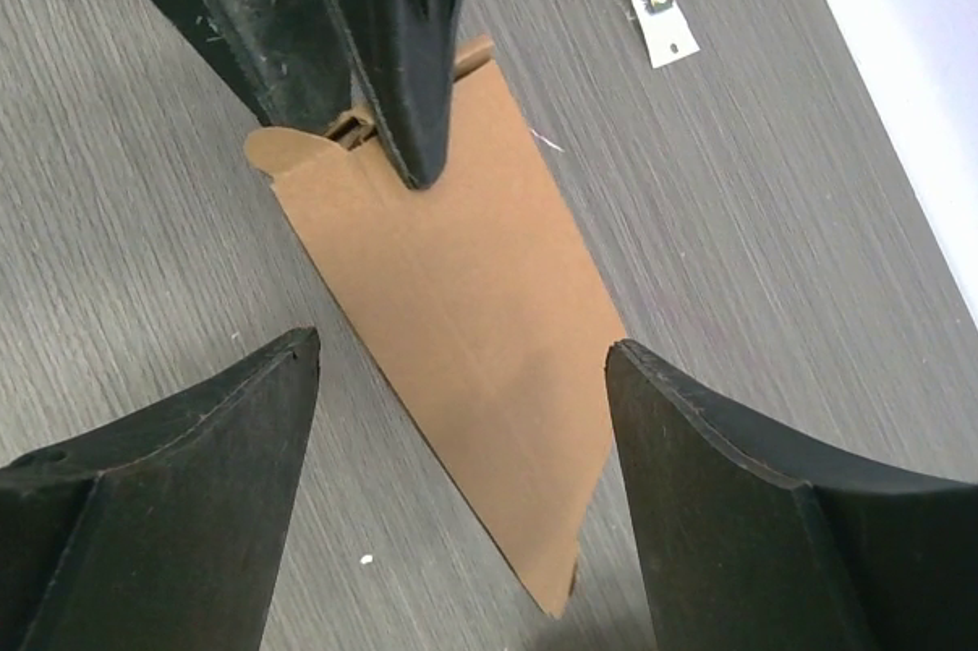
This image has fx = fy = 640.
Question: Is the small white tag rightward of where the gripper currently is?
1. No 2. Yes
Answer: 2. Yes

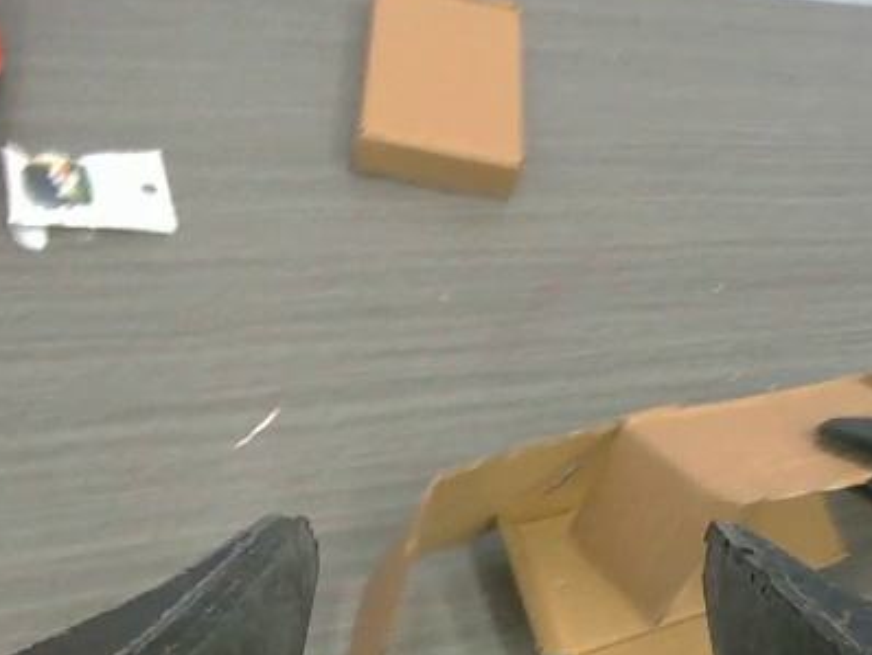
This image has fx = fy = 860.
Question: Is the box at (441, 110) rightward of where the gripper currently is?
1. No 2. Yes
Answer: 1. No

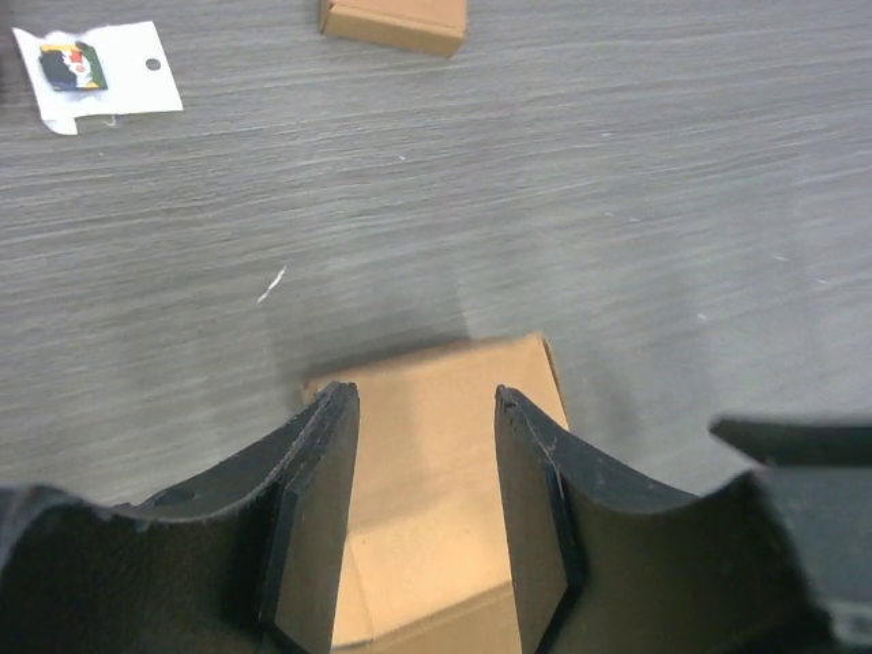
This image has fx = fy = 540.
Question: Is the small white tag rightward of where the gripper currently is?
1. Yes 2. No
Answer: 2. No

